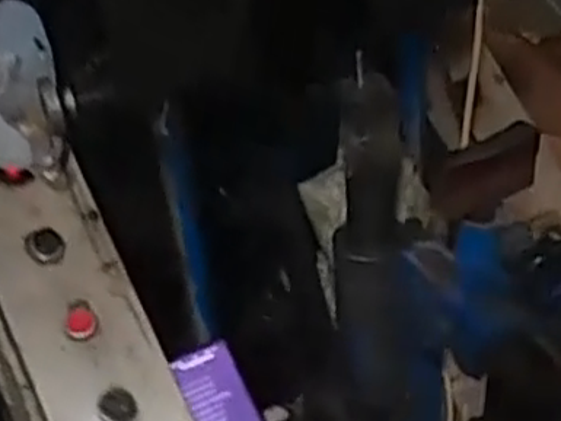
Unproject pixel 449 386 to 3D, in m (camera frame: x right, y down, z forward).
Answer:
(0.181, 0.189, 1.012)

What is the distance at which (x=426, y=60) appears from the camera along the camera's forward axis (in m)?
1.054

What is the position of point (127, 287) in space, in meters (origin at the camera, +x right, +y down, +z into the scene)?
(-0.152, 0.077, 0.954)

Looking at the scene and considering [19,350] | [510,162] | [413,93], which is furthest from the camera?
[413,93]

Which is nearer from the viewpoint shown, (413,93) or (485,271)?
(485,271)

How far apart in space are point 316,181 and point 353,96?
26.2cm

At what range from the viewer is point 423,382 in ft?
3.301

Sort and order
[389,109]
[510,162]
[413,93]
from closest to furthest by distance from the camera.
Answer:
1. [510,162]
2. [389,109]
3. [413,93]

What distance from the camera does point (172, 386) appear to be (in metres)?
0.927

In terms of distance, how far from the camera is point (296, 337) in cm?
125.3

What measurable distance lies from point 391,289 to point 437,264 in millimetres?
128

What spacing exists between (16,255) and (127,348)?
142 millimetres

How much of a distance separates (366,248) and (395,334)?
11.2cm

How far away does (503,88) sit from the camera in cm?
117.0

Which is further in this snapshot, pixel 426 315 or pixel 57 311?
pixel 57 311

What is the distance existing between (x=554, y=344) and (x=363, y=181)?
0.220 metres

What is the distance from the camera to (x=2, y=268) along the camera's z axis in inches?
37.13

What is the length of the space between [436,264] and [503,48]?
93.9 cm

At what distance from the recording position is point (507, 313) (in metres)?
0.724

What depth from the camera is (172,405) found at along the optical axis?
3.016ft

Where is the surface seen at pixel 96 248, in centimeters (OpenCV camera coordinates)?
(-18.4, 3.9, 97.0)

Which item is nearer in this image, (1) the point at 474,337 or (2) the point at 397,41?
(1) the point at 474,337

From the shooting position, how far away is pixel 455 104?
1.143 m
